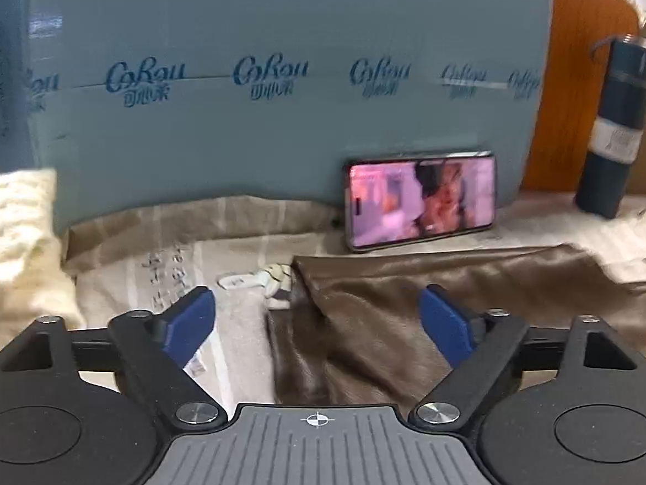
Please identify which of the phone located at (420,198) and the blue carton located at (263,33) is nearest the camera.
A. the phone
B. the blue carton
B
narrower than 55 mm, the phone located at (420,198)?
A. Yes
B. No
B
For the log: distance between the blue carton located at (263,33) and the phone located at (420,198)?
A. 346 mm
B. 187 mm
B
